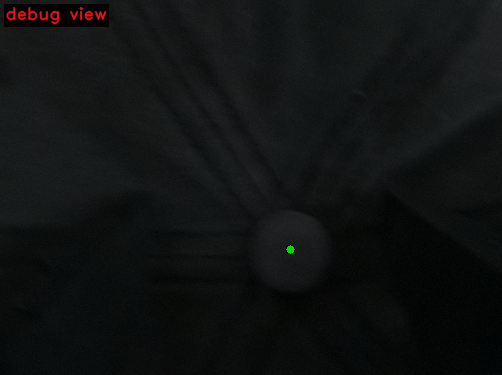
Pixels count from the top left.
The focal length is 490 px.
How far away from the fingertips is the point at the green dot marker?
1.1 centimeters
